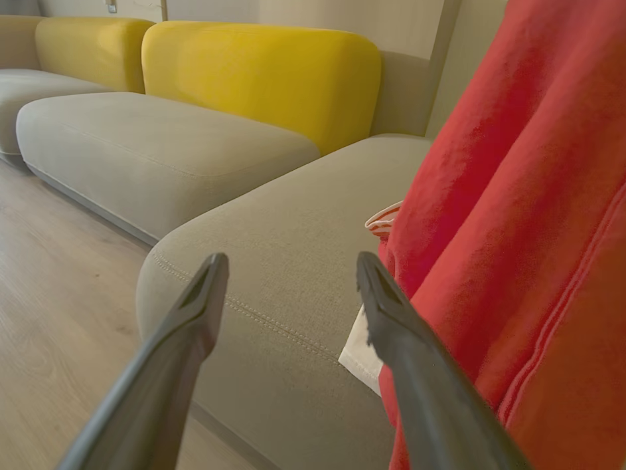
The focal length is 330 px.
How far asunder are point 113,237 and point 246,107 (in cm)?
67.1

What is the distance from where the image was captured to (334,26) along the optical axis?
4.103 feet

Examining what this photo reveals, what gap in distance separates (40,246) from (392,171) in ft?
3.597

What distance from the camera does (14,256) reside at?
0.926 metres

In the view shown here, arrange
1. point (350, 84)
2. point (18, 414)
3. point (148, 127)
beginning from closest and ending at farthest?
1. point (18, 414)
2. point (148, 127)
3. point (350, 84)

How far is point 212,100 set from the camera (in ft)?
4.282

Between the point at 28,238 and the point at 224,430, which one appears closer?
the point at 224,430

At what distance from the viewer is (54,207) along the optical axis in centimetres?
119.2

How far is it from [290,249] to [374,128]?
100.9 centimetres

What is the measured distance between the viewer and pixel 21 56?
194.9 cm

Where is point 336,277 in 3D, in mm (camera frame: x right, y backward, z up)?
(30, -432, -56)

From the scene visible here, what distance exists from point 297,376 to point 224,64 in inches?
48.51

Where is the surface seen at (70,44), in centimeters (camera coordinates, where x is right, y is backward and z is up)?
(-142.7, -175.7, 111.6)

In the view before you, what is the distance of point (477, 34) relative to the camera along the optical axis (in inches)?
48.45

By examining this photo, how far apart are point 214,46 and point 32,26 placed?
1.735m

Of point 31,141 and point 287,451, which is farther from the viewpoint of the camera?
point 31,141

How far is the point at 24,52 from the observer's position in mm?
1951

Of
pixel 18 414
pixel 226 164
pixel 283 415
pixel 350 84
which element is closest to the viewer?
pixel 283 415

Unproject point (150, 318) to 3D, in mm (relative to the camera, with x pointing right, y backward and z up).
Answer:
(-248, -485, -126)

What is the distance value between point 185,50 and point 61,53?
1.183 metres

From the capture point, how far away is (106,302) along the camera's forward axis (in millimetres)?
820

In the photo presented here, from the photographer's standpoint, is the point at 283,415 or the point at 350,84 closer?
the point at 283,415

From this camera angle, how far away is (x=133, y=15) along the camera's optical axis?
1806 millimetres
